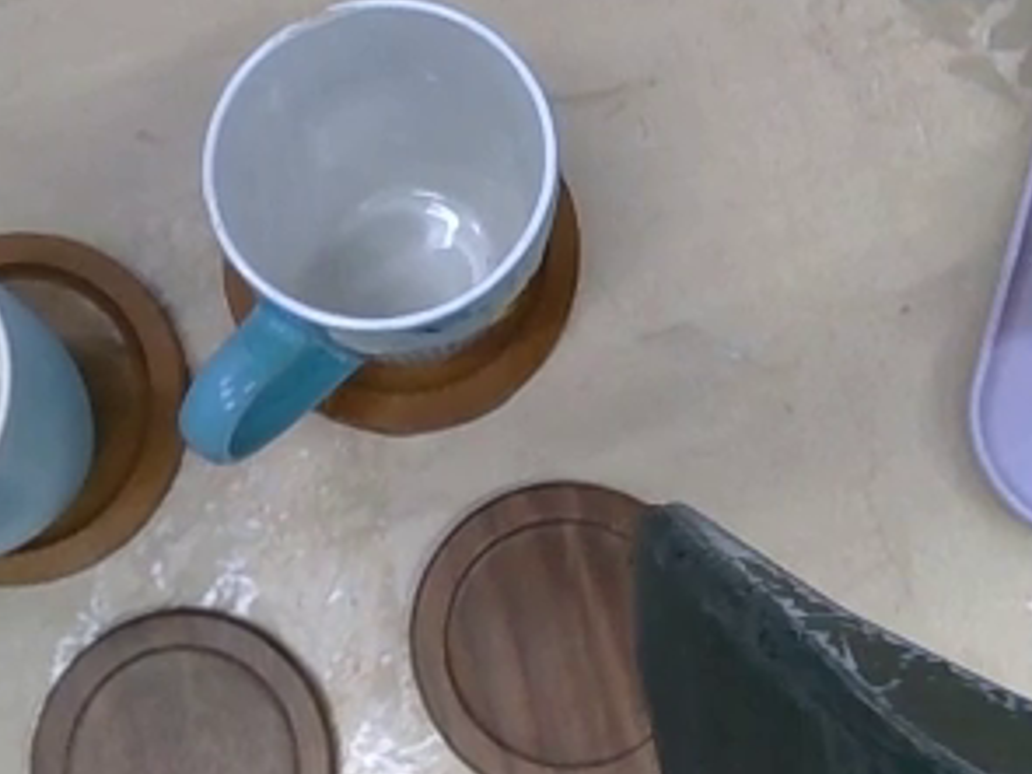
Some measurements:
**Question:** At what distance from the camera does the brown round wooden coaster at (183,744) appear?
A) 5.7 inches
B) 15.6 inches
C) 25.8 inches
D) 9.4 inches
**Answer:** B

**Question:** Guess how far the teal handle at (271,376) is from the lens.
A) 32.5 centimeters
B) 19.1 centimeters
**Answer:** A

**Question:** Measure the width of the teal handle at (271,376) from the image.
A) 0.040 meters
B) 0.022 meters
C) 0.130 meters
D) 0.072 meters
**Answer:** A

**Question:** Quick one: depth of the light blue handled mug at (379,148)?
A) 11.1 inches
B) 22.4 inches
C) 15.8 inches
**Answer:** C

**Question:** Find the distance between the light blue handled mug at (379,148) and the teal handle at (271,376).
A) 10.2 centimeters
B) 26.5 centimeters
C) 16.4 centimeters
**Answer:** A

